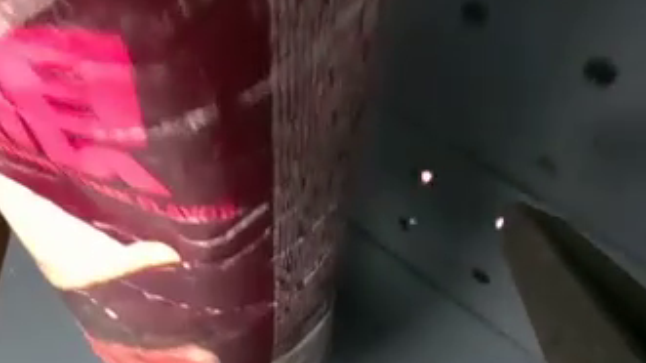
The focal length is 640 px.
### In terms of distance from the camera, by what margin does the spot at pixel <20, 278> exceed the spot at pixel <559, 254>, in centimeters?
about 8.4 centimeters

### Is the spot at pixel <629, 211> at less than 6.4 centimeters from the camera?
no

### Estimate the camera's range to the spot at pixel <617, 350>. Answer in centimeters.
about 9.3 centimeters

